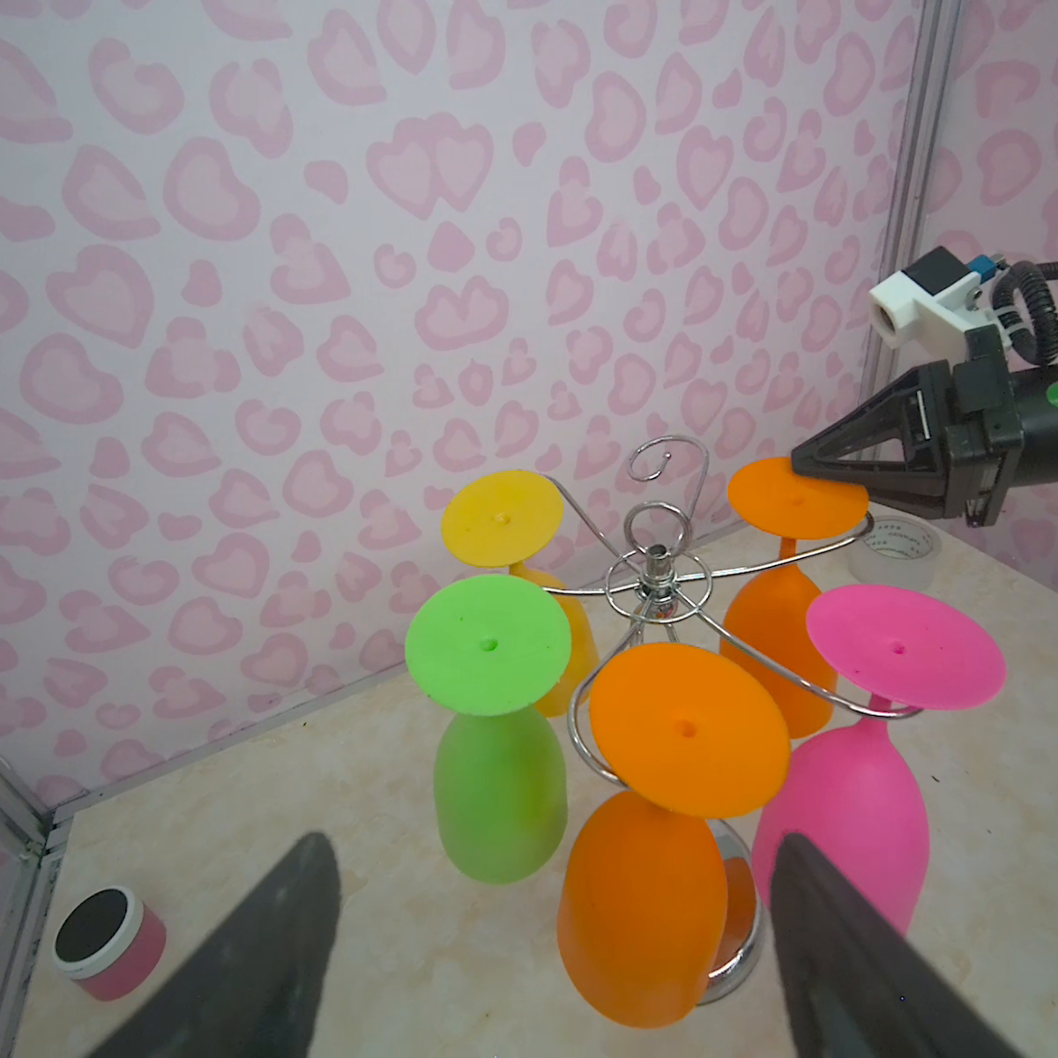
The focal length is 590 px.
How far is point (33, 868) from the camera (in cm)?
62.8
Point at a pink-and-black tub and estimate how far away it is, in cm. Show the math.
Position in the image: (109, 942)
Endpoints: (74, 908), (144, 979)
Span in the image = sqrt((144 - 74)^2 + (979 - 908)^2) = 100 px
True span ≈ 8.0 cm
Depth = focal length * true span / span in the image = 590 * 8.0 / 100 = 47.2 cm
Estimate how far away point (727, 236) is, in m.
0.71
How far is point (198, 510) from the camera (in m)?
0.60
